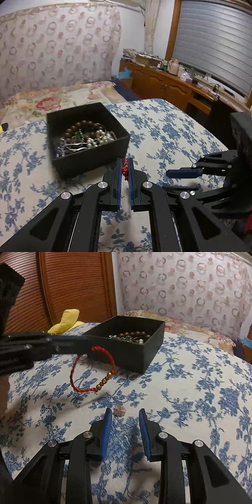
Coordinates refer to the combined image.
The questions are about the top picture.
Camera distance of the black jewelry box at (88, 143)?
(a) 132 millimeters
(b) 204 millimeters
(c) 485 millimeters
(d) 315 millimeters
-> b
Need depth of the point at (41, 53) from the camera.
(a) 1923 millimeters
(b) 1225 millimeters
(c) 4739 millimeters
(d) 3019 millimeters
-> b
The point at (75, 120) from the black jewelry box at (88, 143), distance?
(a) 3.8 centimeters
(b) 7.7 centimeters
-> b
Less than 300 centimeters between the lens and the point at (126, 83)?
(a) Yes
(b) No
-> a
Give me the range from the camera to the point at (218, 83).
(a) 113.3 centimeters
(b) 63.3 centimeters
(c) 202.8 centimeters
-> a
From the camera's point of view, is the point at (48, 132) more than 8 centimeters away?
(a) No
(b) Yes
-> b
